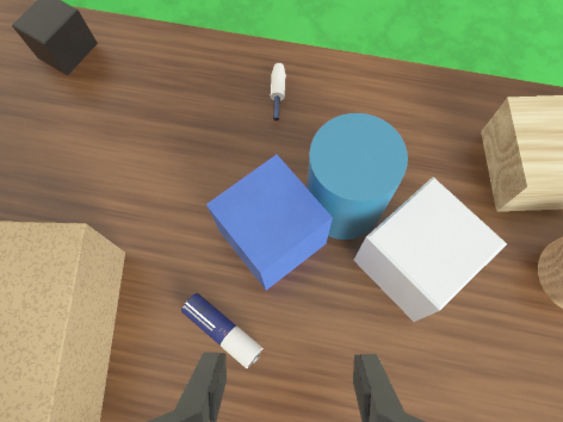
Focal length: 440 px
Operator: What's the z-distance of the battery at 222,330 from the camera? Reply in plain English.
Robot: In camera coordinates, the battery at 222,330 has a depth of 23.9 centimetres.
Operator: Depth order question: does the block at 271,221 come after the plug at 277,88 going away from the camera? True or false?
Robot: False.
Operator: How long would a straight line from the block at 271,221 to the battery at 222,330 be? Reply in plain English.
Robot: The Euclidean distance from the block at 271,221 to the battery at 222,330 measures 6.8 centimetres.
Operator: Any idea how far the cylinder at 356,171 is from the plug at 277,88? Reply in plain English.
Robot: The straight-line distance between the cylinder at 356,171 and the plug at 277,88 is 11.1 centimetres.
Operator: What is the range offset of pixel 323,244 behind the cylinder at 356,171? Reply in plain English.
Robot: Relative to the camera, pixel 323,244 is deeper than the cylinder at 356,171 by 5.2 centimetres.
